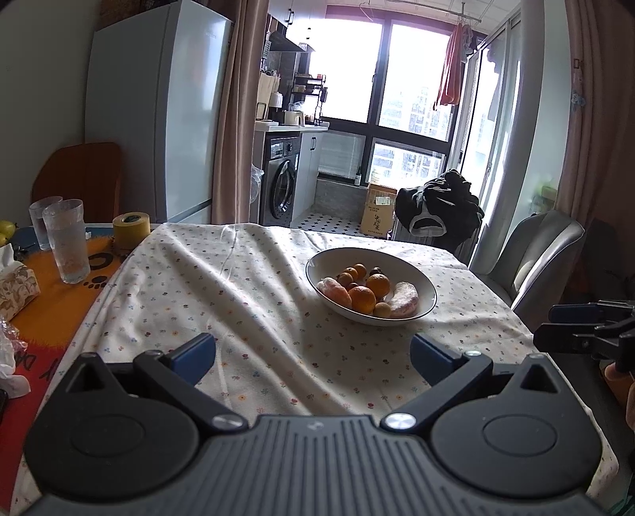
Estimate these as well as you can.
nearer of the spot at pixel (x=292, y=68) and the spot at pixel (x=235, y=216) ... The spot at pixel (x=235, y=216)
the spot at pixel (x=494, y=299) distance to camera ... 0.5 metres
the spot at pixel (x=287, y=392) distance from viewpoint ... 0.3 metres
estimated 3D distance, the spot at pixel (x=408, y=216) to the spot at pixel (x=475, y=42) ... 1.8 metres
